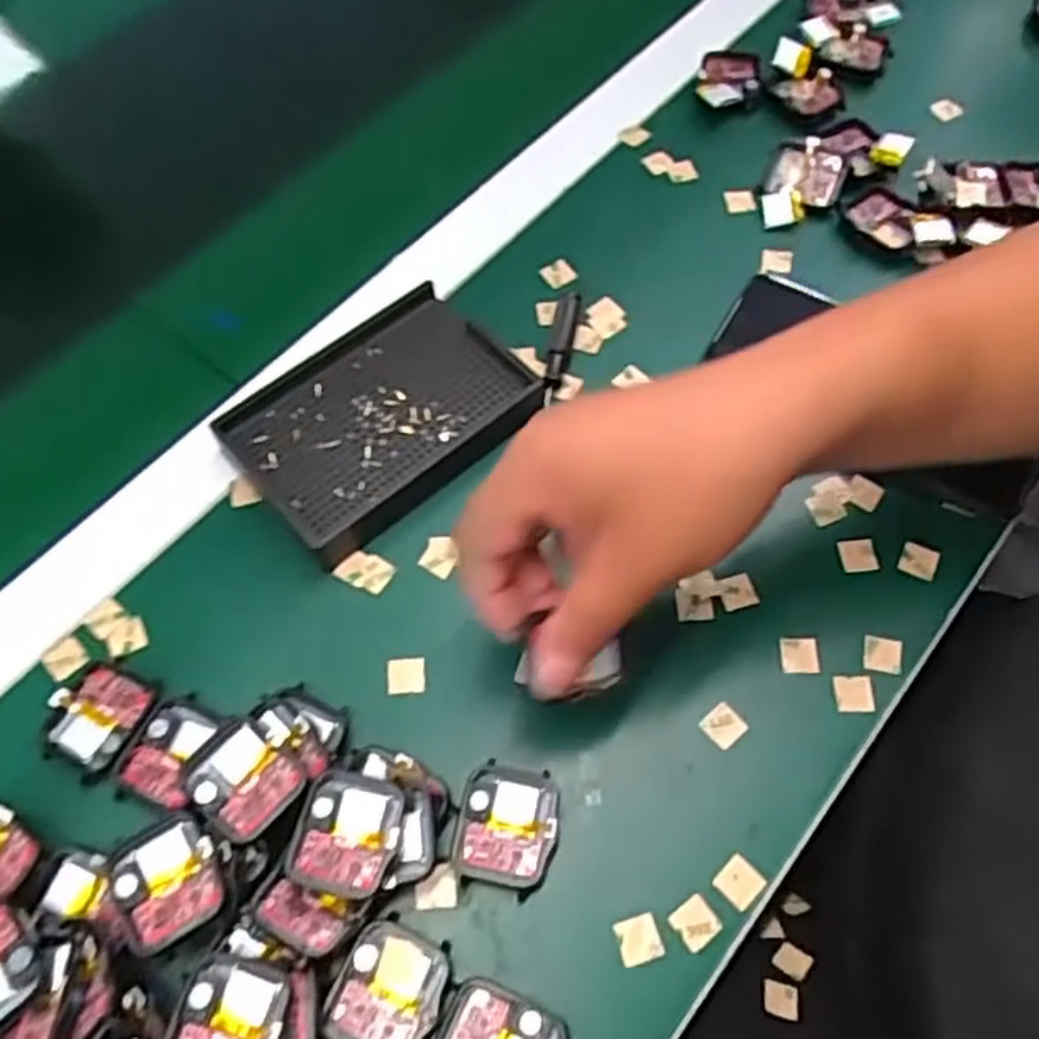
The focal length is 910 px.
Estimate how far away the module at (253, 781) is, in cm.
35.2
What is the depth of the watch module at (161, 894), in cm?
33.0
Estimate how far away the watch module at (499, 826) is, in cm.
35.6
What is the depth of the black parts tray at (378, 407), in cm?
44.6
